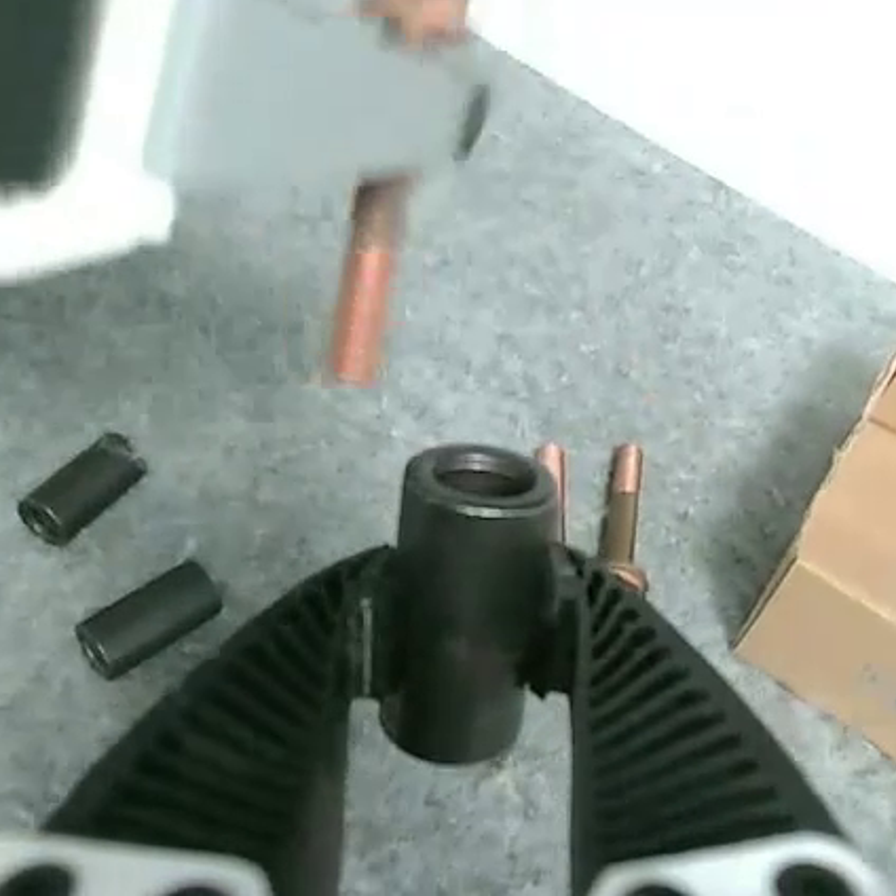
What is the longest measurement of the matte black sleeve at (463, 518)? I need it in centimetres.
4.0
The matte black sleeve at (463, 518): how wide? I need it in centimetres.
2.0
